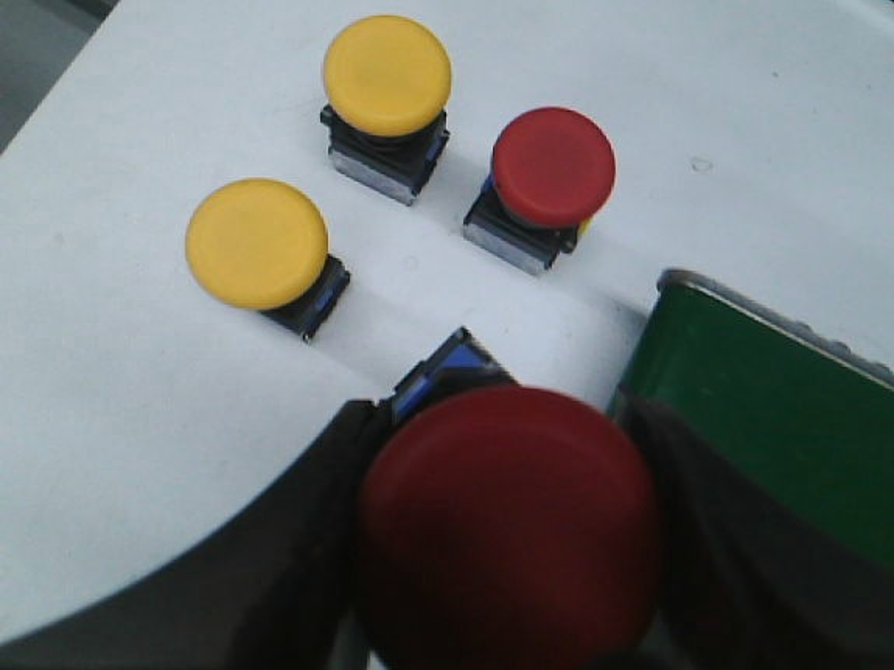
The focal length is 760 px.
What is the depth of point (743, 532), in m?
0.08
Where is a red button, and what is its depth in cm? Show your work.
Location: (507, 527)
Edge pixels: (356, 530), (658, 530)
Apparent size = 658 - 356 = 302 px
Actual size ≈ 3.8 cm
Distance = focal length × actual size / apparent size = 760 × 3.8 / 302 = 9.6 cm
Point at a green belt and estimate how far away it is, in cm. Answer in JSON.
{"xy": [809, 436], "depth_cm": 22.8}
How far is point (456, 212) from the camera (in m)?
0.30
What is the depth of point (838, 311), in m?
0.31
